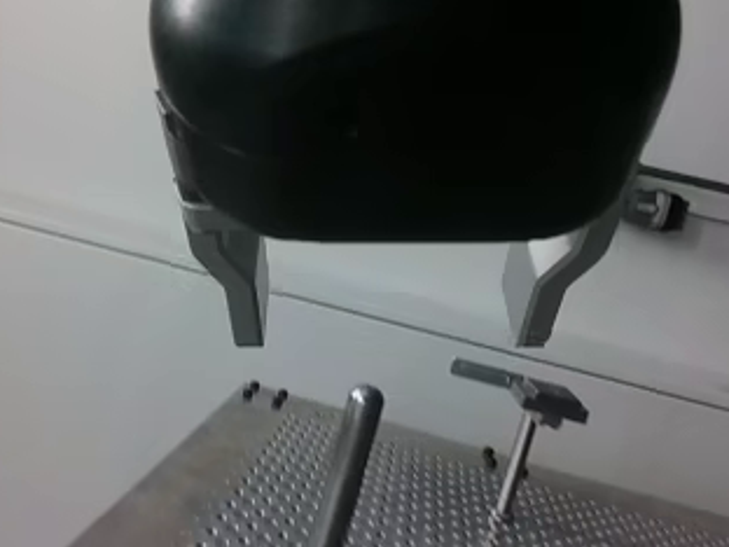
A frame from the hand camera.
Can you see whether the upright post @ (x=349, y=459) or the surface at (x=234, y=361) is farther from the camera? -> the surface at (x=234, y=361)
Verify: the surface at (x=321, y=389) has smaller depth from the camera than the clip-topped post @ (x=524, y=398). Reply YES or NO. -> NO
Next, the distance between the upright post @ (x=349, y=459) and the surface at (x=344, y=277). -> 117.0 centimetres
